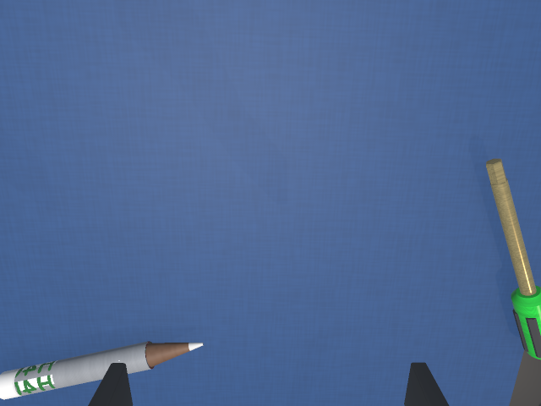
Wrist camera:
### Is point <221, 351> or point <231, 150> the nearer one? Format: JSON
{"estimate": "point <231, 150>"}

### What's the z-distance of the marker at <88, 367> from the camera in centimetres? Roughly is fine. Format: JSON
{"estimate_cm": 21}

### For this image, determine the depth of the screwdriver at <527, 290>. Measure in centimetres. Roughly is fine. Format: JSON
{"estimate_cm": 21}

